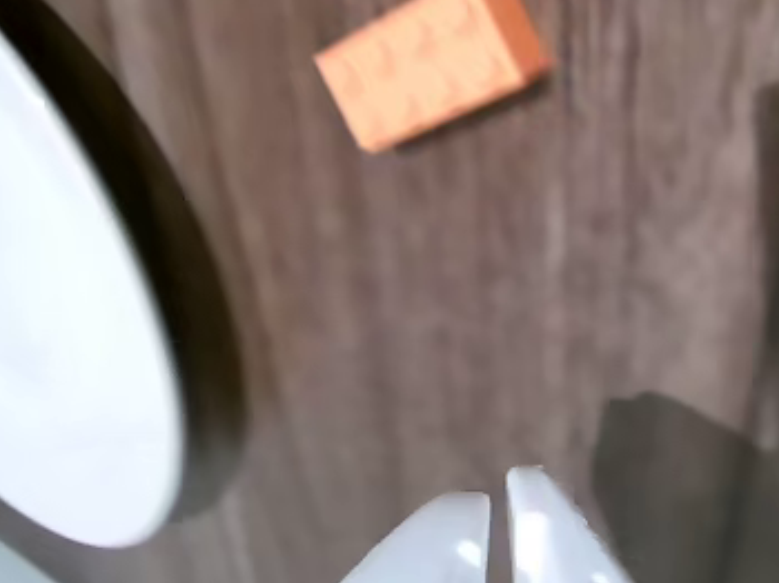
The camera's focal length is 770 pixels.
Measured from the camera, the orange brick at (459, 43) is 11 centimeters away.
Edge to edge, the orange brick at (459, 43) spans 2 centimeters.
